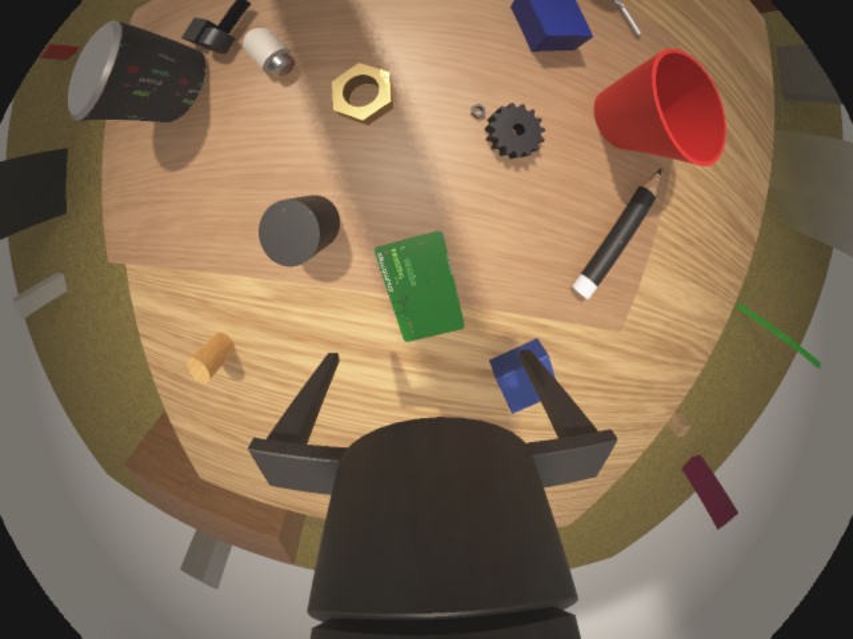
Query: Along the gripper's pointing direction, how far is the fingertip plane from the gear at pixel [521, 127]?
Result: It's 3.1 inches.
Query: How far is it, along the gripper's heading, from the fingertips to the cylinder at pixel [297, 229]?
Result: The cylinder at pixel [297, 229]: 1.9 inches.
Query: Relative to my gripper, is the nut at pixel [355, 81] on the left or the right?
Result: Easy: left.
Query: so is the gear at pixel [521, 127] left of the tool tip or what
(yes/no)
Result: no
Query: Robot, is the nut at pixel [479, 107] under 10 inches from your finger tips? (yes/no)
Result: yes
Query: Give the lateral move that would center the gripper on the card at pixel [420, 285].
Result: For the card at pixel [420, 285]: 0.2 inches to the left.
Query: What two moves in the plane at right angles to the fingers would put the TCP in line with the marker at pixel [617, 237]?
Result: Approximately 6.1 inches to the right and 2.2 inches up.
